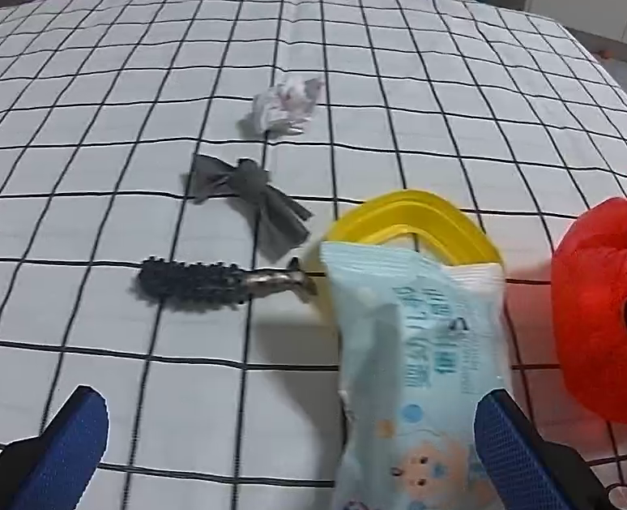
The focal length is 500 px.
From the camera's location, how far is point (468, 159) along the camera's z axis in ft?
0.940

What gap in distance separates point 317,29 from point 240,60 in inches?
3.44

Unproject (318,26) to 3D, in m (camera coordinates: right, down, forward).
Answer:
(0.006, -0.197, 0.398)

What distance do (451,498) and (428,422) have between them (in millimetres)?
26

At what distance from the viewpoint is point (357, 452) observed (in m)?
0.148

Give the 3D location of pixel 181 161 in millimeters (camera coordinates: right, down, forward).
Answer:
(-73, -52, 266)

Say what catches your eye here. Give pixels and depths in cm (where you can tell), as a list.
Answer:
- dark spiky brush (203, 282): 20.2 cm
- yellow ring-shaped lid (405, 225)
- table (8, 218): 23.1 cm
- grey rag (247, 194): 23.6 cm
- light blue wet-wipe packet (414, 411): 14.1 cm
- crumpled white paper (287, 109): 27.1 cm

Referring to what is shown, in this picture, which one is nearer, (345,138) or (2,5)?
(345,138)

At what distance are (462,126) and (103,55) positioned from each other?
0.921 feet

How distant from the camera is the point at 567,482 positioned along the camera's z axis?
7.4 cm

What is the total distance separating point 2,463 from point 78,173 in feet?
0.716

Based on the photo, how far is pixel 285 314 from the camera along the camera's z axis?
207 millimetres

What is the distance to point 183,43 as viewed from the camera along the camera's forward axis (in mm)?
366

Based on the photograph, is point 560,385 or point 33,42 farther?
point 33,42

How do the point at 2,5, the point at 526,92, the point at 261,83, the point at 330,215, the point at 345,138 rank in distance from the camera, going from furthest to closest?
the point at 2,5, the point at 526,92, the point at 261,83, the point at 345,138, the point at 330,215

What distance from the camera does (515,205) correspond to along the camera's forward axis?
26.2 centimetres

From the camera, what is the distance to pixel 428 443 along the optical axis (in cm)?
13.9

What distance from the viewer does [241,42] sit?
0.370 metres
